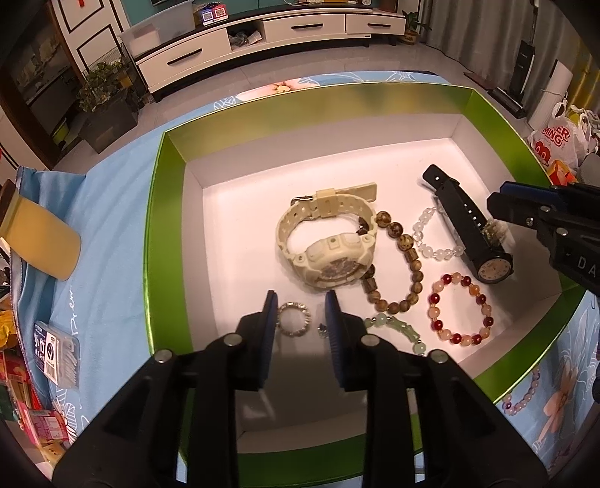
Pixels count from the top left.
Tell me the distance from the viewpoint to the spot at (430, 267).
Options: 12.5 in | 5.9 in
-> 5.9 in
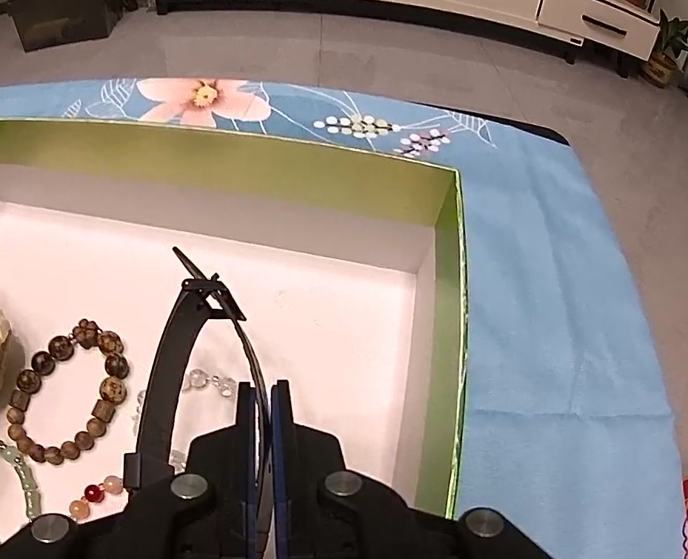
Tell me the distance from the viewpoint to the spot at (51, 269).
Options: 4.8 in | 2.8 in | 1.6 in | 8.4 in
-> 8.4 in
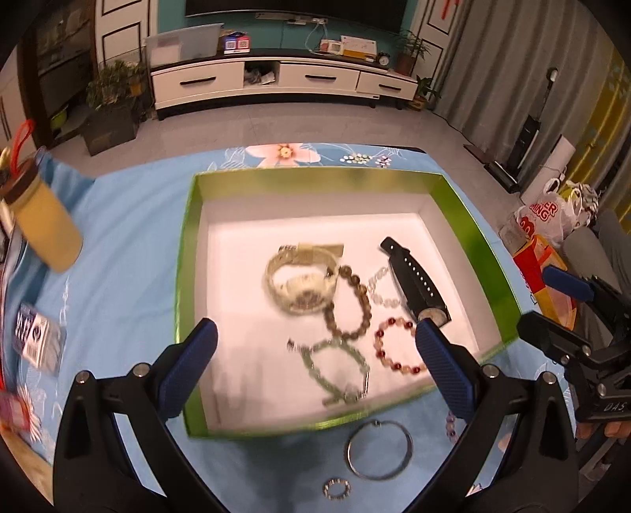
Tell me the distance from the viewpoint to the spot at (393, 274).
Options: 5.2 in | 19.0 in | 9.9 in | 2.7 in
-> 9.9 in
